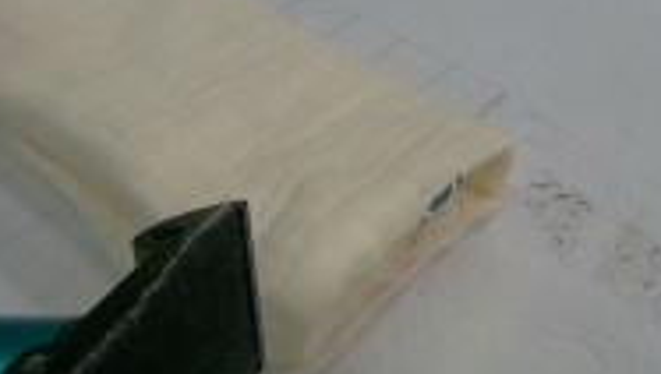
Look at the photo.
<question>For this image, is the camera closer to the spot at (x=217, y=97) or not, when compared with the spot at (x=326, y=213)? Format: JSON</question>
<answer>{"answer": false}</answer>
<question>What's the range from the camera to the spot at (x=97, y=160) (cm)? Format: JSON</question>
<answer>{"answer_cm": 19.0}</answer>
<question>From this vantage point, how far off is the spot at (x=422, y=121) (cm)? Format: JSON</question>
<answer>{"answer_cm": 18.8}</answer>
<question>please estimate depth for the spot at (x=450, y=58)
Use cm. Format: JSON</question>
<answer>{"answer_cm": 23.5}</answer>
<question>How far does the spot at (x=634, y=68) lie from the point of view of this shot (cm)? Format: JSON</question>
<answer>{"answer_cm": 22.8}</answer>
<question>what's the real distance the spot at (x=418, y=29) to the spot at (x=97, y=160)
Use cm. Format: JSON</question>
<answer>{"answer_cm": 10.8}</answer>
